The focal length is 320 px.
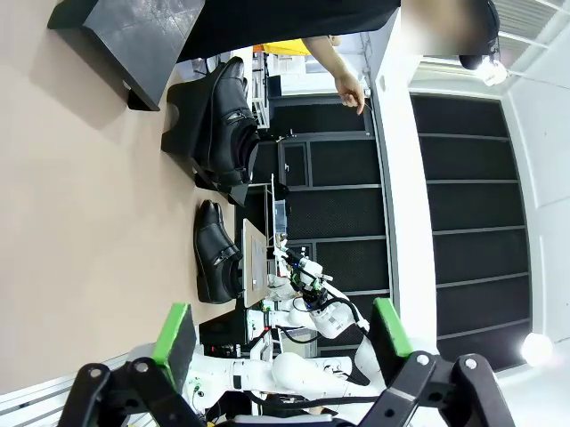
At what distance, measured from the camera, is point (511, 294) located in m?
3.842

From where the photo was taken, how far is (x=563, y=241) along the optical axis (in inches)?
119.17

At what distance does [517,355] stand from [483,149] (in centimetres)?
323.0

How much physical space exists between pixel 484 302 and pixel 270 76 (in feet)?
14.778

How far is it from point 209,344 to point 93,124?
192.0cm

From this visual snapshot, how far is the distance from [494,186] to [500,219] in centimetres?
51.0

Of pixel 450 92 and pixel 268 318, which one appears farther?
pixel 450 92

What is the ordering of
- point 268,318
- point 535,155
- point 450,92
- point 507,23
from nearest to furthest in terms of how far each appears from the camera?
point 268,318 → point 507,23 → point 535,155 → point 450,92

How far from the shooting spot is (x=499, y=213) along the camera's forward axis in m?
4.087

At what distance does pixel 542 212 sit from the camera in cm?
350.6

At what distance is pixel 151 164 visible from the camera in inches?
22.04

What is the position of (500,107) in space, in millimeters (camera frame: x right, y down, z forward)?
(3640, -1880, 4368)

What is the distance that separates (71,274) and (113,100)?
26.3 cm

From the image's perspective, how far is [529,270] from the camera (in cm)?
384.2

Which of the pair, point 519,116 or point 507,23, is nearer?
point 507,23

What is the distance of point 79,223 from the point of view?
0.344 m

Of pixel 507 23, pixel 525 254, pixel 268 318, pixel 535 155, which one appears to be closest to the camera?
pixel 268 318

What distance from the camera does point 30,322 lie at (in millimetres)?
239

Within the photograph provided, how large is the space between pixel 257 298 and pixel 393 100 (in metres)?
3.776

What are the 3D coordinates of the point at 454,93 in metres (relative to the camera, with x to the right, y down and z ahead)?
(2.763, -2.024, 4.469)

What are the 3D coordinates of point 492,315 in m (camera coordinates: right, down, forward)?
(2.997, 1.399, 3.843)

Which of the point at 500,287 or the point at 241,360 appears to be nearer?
the point at 241,360

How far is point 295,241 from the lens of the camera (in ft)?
15.770
